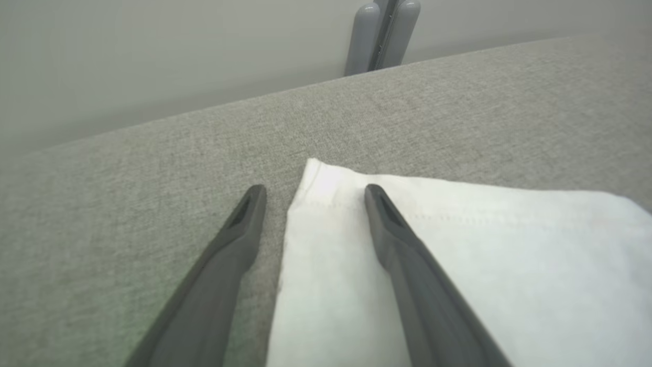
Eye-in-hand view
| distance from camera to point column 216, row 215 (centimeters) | 9.0 |
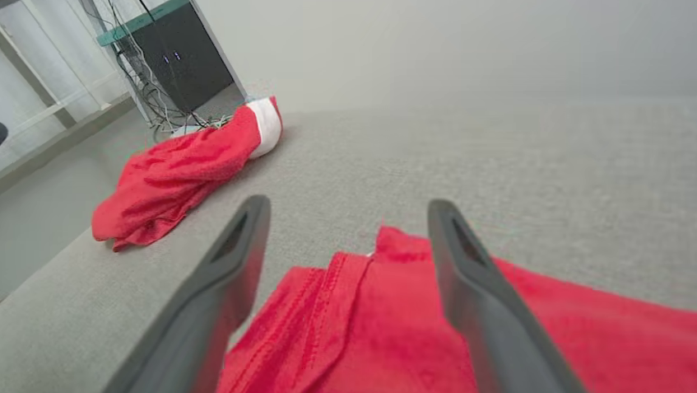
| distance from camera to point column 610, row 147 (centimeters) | 23.6 |
